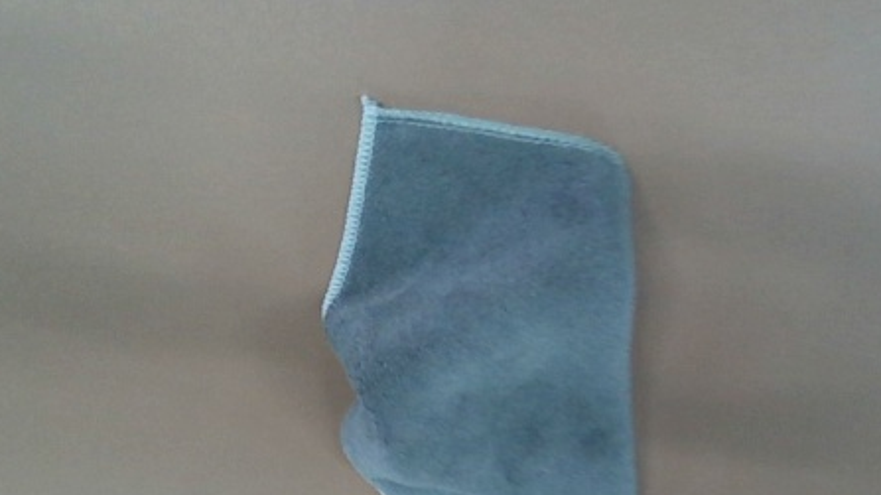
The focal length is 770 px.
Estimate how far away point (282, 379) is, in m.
0.36
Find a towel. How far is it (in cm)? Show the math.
Pixel: (479, 298)
Opposite edges: (338, 356), (630, 354)
Apparent span = √((630 - 338)² + (356 - 354)²) = 292 px
Physical span ≈ 12.9 cm
Distance = focal length × physical span / apparent span = 770 × 12.9 / 292 = 34.0 cm
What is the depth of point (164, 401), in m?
0.37
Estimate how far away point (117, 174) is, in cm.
32.5
